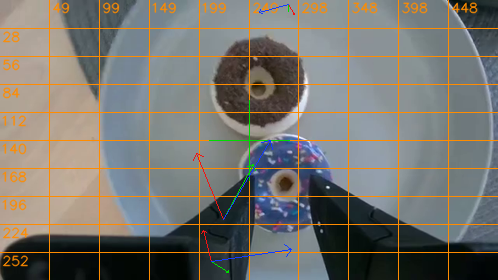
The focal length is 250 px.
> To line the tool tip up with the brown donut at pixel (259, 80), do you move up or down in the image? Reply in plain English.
In this camera frame, the fingers aim at the brown donut at pixel (259, 80) once they move up.
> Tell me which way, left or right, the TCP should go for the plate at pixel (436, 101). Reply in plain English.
The plate at pixel (436, 101) lies to the gripper's right.
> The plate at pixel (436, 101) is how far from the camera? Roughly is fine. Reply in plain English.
From the viewpoint of this photo, the plate at pixel (436, 101) is 15 centimeters away.
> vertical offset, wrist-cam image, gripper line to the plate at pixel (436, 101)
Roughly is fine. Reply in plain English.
Relative to where the jaws point in the wrist view, the plate at pixel (436, 101) is 3 centimeters up.
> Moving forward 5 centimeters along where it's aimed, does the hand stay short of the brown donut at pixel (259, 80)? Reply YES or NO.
NO
